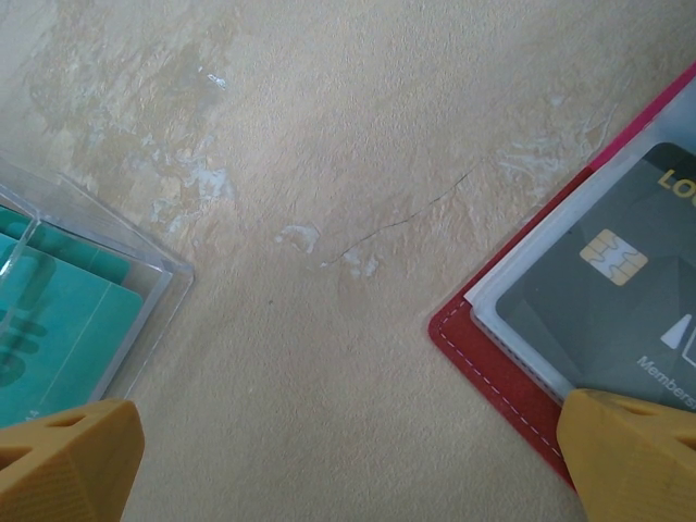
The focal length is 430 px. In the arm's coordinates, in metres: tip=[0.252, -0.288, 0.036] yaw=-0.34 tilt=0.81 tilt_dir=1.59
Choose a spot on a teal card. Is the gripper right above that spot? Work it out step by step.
Teal card: at (71, 318)
Going straight down, the gripper lands at: (374, 408)
Gap right in the image ≈ -0.090 m
Gap up in the image ≈ 0.024 m
Image right, in the arm's axes = (cos(yaw), sin(yaw)) = (cos(-0.34), sin(-0.34)) = (0.943, -0.333)
Image up, in the arm's axes = (-sin(yaw), cos(yaw)) = (0.333, 0.943)
Move = gap right × image right + gap up × image up = -0.090 × (0.943, -0.333) + 0.024 × (0.333, 0.943) = (-0.077, 0.053) m
New position = tip + move = (0.252, -0.288) + (-0.077, 0.053) = (0.175, -0.235) m
Length of the move = √((-0.077)² + 0.053²) = 0.093 m
Lined up (within 0.02 m)? 0.093 ≥ 0.02, so no
